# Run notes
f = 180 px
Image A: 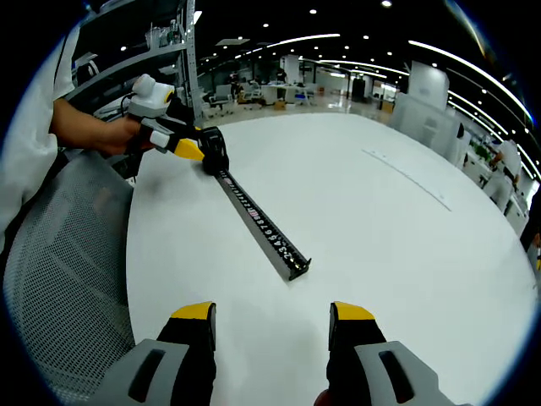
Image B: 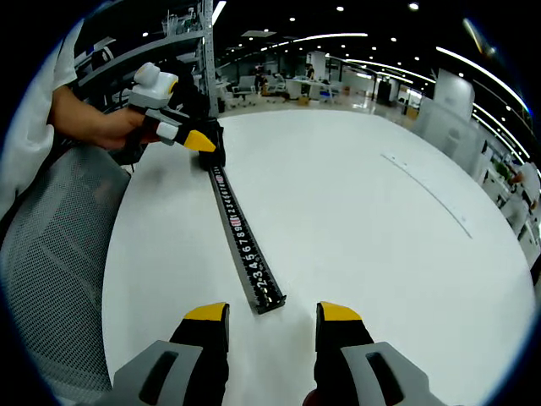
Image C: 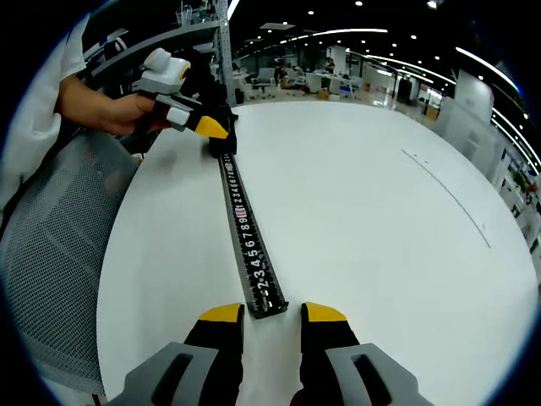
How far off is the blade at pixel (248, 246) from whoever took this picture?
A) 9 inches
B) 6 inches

B) 6 inches

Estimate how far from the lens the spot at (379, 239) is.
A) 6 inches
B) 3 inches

A) 6 inches

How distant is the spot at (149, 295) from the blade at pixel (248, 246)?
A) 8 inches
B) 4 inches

B) 4 inches

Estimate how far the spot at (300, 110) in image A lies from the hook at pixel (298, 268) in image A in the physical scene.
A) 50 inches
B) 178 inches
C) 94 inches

B) 178 inches

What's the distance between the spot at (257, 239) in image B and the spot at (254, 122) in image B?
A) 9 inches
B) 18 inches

B) 18 inches

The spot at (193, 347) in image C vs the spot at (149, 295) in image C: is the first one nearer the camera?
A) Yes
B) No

A) Yes

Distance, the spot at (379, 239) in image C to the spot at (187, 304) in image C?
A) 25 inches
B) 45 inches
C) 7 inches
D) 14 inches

C) 7 inches

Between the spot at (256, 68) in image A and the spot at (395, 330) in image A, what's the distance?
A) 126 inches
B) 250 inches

B) 250 inches

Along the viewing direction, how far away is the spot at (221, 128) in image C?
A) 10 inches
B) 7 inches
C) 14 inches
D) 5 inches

A) 10 inches

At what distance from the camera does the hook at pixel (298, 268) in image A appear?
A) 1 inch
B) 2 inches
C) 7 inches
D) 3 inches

C) 7 inches

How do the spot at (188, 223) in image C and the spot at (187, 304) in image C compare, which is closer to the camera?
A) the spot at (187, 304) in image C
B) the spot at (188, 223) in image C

A) the spot at (187, 304) in image C

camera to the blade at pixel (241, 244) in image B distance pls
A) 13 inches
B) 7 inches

B) 7 inches

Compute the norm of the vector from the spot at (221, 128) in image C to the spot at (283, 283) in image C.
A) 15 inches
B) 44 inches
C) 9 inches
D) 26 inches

C) 9 inches

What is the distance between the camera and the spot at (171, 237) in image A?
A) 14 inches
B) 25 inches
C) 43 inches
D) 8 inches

D) 8 inches

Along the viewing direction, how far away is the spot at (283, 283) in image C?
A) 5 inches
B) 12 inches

A) 5 inches

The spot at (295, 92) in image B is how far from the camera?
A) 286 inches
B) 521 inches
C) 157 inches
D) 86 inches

C) 157 inches

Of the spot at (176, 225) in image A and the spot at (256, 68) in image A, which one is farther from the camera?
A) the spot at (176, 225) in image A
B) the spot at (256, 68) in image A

B) the spot at (256, 68) in image A

